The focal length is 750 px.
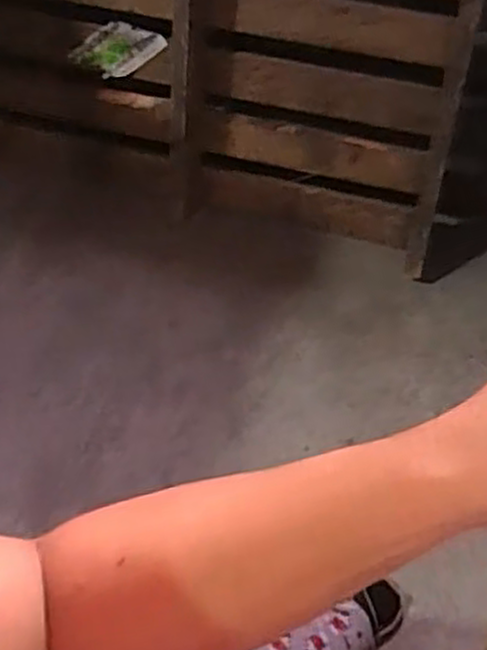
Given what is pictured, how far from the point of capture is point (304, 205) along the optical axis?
144.9cm

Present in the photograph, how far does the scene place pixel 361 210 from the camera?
143.8cm

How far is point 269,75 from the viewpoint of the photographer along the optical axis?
1.307 m

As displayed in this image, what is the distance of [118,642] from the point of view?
317 mm

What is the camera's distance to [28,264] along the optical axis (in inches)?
56.98

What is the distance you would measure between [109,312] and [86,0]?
1.865 ft

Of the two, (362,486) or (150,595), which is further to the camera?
(150,595)

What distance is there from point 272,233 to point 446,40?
0.498 m

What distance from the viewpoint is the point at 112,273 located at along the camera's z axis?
1443 millimetres

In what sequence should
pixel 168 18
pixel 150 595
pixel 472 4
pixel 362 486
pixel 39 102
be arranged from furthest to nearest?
pixel 39 102 > pixel 168 18 > pixel 472 4 > pixel 150 595 > pixel 362 486

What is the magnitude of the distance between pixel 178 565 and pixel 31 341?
45.64 inches

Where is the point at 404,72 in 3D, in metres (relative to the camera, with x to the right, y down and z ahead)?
(0.279, -0.439, 1.229)

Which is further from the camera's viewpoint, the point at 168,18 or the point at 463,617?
the point at 168,18

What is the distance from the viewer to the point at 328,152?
1389 mm

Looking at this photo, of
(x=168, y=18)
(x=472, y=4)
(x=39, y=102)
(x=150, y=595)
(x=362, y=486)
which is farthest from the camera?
(x=39, y=102)

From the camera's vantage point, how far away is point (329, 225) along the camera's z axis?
1.449 meters

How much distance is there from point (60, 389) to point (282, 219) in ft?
1.679

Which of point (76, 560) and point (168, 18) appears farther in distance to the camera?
point (168, 18)

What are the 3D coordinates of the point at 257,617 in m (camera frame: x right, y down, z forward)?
(0.007, 0.106, 0.304)

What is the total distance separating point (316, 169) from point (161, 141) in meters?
0.306

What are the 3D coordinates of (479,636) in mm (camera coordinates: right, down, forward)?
(330, 419, 1101)

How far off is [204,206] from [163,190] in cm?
8.6

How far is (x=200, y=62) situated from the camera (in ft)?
4.332
